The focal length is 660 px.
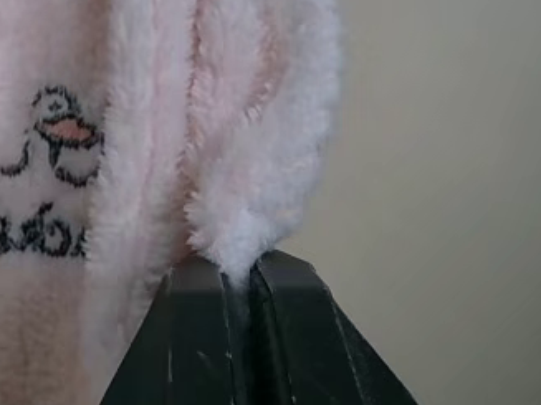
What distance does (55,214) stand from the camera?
0.112 metres

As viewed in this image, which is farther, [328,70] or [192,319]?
[328,70]

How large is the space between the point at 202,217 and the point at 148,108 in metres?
0.025

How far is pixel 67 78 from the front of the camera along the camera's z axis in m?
0.122

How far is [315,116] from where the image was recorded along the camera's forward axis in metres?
0.094

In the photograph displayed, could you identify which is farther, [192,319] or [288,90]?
[288,90]

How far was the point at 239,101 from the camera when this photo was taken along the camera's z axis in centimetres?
10.0

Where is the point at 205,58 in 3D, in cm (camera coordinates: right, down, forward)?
(-1.1, -2.3, 10.5)

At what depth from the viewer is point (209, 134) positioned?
0.098 meters

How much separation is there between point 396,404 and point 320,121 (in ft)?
0.140

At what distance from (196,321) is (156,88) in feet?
0.152

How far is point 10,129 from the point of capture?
0.118m

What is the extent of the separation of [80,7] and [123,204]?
50 mm

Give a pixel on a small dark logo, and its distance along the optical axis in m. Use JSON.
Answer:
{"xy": [47, 187], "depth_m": 0.114}

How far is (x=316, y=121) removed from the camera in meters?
0.094

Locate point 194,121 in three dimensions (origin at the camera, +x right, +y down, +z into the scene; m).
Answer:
(-0.012, -0.013, 0.101)

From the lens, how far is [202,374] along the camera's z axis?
2.56 inches
